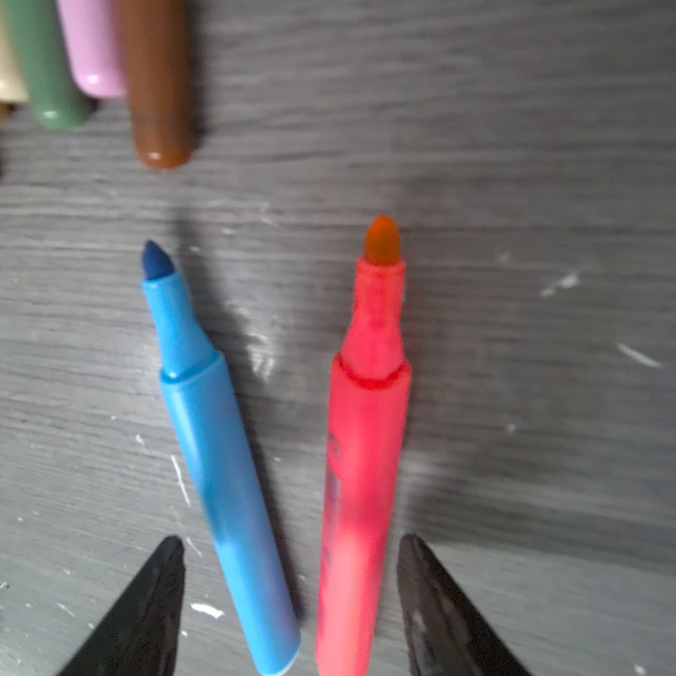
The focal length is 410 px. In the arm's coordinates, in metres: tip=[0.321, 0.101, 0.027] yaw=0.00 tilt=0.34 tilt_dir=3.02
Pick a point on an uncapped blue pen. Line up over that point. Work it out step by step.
Uncapped blue pen: pixel (217, 460)
Going straight down, the gripper lands at: (309, 506)
Error right in the picture ≈ -0.018 m
Error up in the picture ≈ 0.020 m
Picture right, in the arm's axes = (cos(yaw), sin(yaw)) = (cos(0.00), sin(0.00)) = (1.000, 0.000)
Picture up, in the arm's axes = (-sin(yaw), cos(yaw)) = (0.000, 1.000)
Move = error right * picture right + error up * picture up = -0.018 * (1.000, 0.000) + 0.020 * (0.000, 1.000) = (-0.018, 0.020) m
Goal = tip + move = (0.321, 0.101) + (-0.018, 0.020) = (0.303, 0.121) m
Distance to move = sqrt((-0.018)^2 + 0.020^2) = 0.027 m
Lined up before moving (within 0.02 m)? 0.027 >= 0.02, so no
